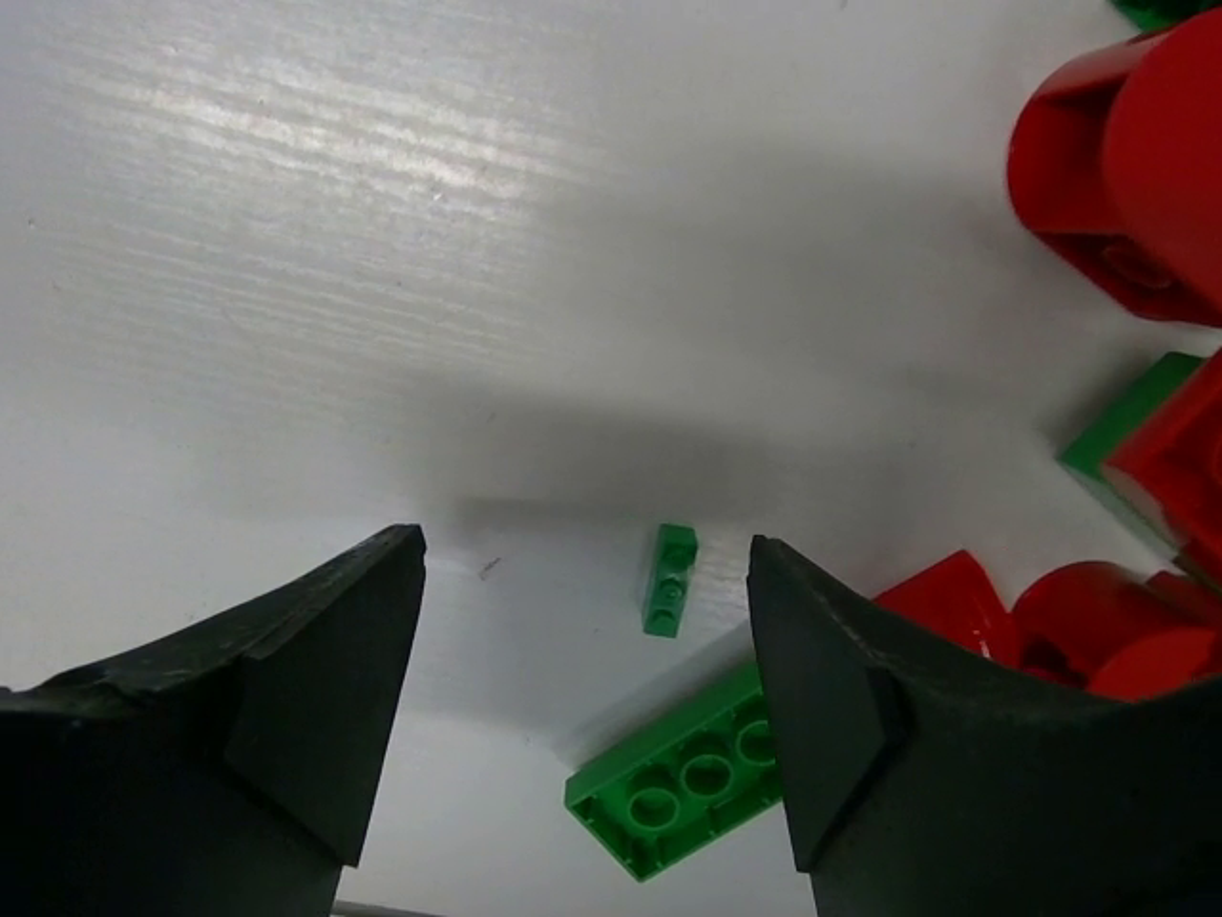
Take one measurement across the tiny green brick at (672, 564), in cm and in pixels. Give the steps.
True span ≈ 2.5 cm
Endpoints: (658, 635), (680, 526)
Apparent span = √((680 - 658)² + (635 - 526)²) = 111 px
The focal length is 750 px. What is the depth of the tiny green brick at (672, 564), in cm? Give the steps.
Depth = focal length · true span / apparent span = 750 · 2.5 / 111 = 16.9 cm
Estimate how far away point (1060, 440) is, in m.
0.167
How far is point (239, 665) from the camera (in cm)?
7.9
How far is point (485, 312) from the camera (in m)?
0.156
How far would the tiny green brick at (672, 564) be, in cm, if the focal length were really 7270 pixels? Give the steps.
Depth = focal length · true span / apparent span = 7270 · 2.5 / 111 = 163.7 cm
